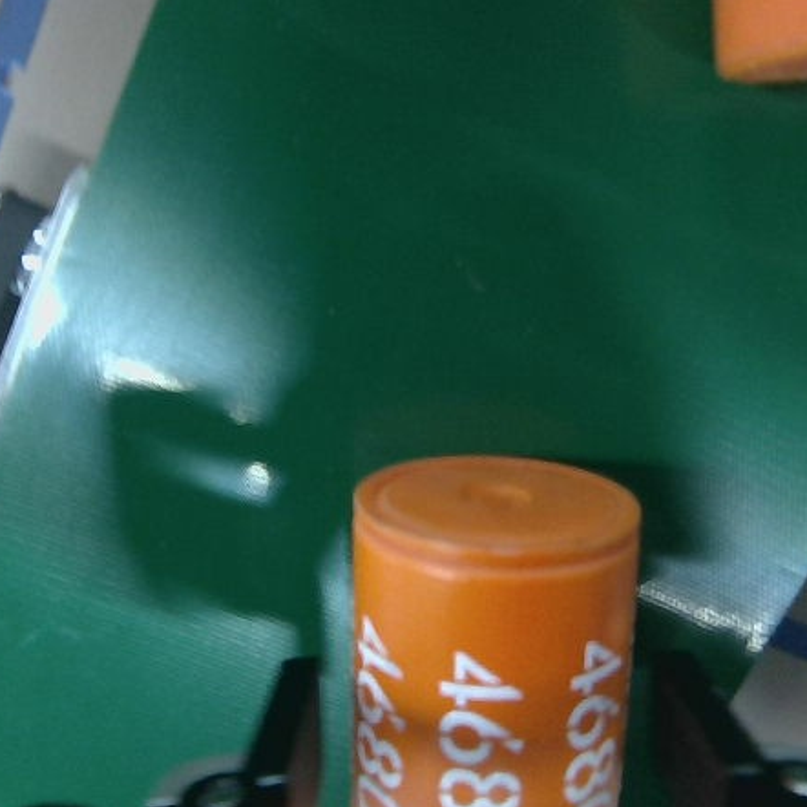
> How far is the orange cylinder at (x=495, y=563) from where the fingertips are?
0.055 m in a straight line.
